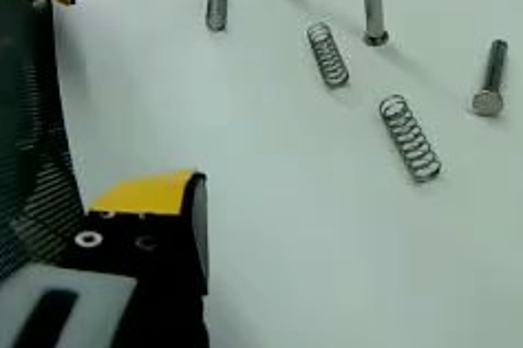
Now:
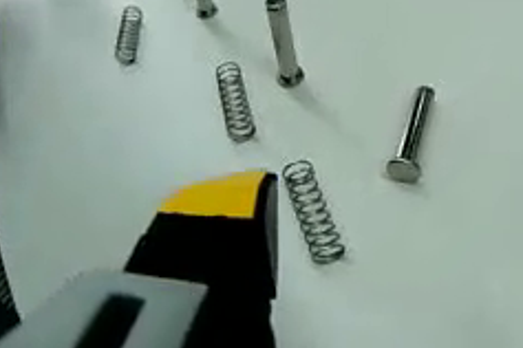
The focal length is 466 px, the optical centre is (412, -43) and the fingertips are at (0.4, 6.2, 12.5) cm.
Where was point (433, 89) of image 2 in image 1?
[506, 43]
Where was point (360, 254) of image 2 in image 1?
[452, 176]
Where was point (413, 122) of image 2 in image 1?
[493, 64]
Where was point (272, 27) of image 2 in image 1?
out of view
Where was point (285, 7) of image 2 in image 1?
out of view
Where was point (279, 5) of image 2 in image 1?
out of view
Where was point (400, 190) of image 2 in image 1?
[484, 123]
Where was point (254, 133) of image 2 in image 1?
[347, 80]
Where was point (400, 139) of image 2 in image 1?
[482, 79]
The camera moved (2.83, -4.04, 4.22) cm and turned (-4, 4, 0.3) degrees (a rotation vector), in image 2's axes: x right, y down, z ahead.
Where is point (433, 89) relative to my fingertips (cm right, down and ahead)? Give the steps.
Match in image 1: (506, 43)
Lens distortion: small
Corrected for the turn = (506, 43) rotated by (4, -4, -0.3) degrees = (472, 9)
Disparity in y = 9 - 89 = -80 px
Pixels from centre = 9 - (-43) = 52 px
Depth = (focal length * move down - pixels from centre * move ahead) / disparity = (466 * (-4.04) - 52 * 4.22) / (-80) = (-1882.64 - 219.44) / (-80) = -2102.08 / (-80) = 26.3 cm
Right of the camera ≈ 1.2 cm
Down from the camera ≈ 7.7 cm
From the fingertips = (right, down, depth) - fingertips = (1.2, 7.7, 26.3) - (0.4, 6.2, 12.5) = (0.8, 1.5, 13.8) cm
Between the fingers? no
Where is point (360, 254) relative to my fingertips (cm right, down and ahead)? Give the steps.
Match in image 1: (452, 176)
Lens distortion: too large to triangulate
Estimated depth ≈ 17.5 cm
Right of the camera ≈ -2.3 cm
Down from the camera ≈ 13.2 cm
From the fingertips = (right, down, depth) - fingertips = (-2.3, 13.2, 17.5) - (0.4, 6.2, 12.5) = (-2.7, 7.0, 5.0) cm
Between the fingers? no
